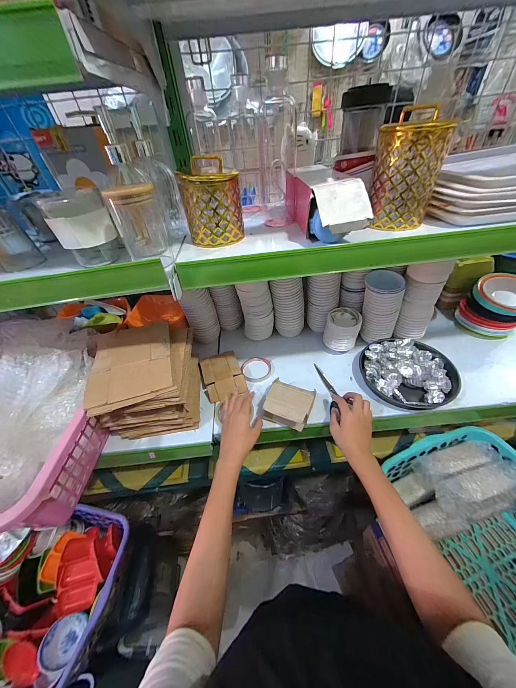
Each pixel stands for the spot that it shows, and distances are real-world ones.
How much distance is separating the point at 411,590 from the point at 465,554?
1.015 feet

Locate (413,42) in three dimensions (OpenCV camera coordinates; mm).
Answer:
(1034, -2003, 1627)

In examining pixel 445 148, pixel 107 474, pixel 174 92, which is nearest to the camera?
pixel 445 148

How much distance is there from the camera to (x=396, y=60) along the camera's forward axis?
168.2 centimetres

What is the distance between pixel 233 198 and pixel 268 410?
1.365 feet

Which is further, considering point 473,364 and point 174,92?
point 473,364

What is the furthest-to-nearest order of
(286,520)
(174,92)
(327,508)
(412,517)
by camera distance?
(286,520) → (327,508) → (174,92) → (412,517)

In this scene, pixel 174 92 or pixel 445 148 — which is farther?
pixel 174 92

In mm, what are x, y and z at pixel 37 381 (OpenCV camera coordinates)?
(-451, 77, 500)

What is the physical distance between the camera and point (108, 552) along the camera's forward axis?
0.626 meters

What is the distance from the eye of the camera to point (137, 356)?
1.719ft

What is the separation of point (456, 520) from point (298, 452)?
0.352 meters

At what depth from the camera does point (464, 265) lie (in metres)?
0.734

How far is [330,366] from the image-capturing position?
685 millimetres

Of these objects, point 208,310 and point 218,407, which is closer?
point 218,407

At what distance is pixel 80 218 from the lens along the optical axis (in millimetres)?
357

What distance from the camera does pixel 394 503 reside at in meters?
0.409

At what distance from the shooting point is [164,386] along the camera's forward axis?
474 mm

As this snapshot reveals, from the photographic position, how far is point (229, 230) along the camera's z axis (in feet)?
1.381

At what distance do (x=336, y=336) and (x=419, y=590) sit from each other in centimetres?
50.8

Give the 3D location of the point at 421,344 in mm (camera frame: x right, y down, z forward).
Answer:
(436, 1, 654)

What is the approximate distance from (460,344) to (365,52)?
228.9cm

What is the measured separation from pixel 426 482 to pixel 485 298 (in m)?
0.502
